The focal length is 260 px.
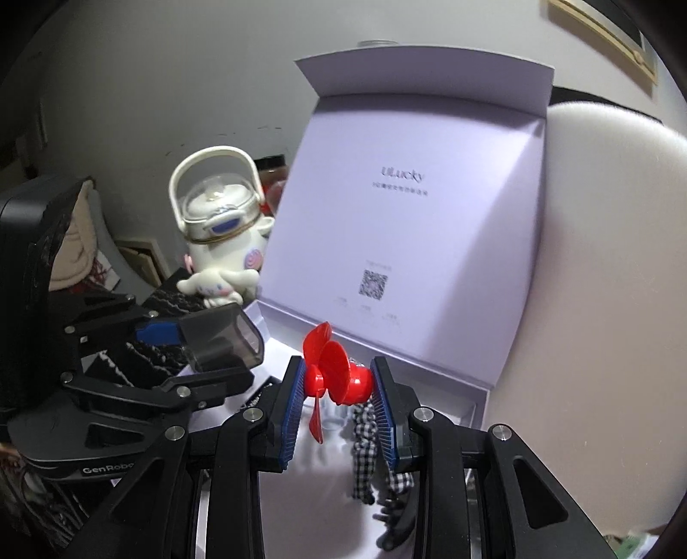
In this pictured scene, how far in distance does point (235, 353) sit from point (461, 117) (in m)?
0.240

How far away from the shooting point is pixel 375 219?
198 millimetres

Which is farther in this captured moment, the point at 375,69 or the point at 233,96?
the point at 233,96

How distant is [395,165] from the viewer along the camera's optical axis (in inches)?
7.49

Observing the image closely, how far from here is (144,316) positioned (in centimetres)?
13.6

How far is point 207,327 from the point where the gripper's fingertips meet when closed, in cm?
8.2

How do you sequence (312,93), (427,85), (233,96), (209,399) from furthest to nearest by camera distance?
(233,96)
(312,93)
(427,85)
(209,399)

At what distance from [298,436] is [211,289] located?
156mm

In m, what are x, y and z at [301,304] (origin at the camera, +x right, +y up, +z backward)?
(-0.032, -0.009, -0.226)

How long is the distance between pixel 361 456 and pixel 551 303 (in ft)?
0.518

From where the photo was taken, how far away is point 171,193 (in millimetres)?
211

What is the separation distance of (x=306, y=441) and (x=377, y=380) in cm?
13.9

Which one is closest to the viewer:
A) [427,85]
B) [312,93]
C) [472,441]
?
[472,441]

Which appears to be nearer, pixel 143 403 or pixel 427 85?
pixel 143 403

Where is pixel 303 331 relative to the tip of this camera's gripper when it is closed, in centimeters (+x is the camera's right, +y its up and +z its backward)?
(-3.3, 0.3, -10.7)

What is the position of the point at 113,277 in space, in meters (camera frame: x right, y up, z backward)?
(-0.764, 0.053, -0.660)

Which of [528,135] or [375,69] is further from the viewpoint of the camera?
[375,69]

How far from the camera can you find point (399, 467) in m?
0.064

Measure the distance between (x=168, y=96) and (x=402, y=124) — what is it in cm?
58.9

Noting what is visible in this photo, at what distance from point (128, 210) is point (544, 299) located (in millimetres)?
1118

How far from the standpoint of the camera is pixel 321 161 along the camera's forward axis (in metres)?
0.221

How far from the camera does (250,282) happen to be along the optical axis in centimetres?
22.9

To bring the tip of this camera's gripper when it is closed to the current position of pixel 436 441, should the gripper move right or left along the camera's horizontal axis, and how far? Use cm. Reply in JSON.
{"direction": "right", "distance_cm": 2.7}

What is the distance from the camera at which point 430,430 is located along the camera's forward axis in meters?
0.069

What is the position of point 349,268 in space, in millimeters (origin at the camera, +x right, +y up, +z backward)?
(9, 19, -207)

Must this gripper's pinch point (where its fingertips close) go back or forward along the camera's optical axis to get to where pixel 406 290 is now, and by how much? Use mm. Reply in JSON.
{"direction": "forward", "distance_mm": 58}

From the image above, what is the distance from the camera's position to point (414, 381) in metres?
0.196
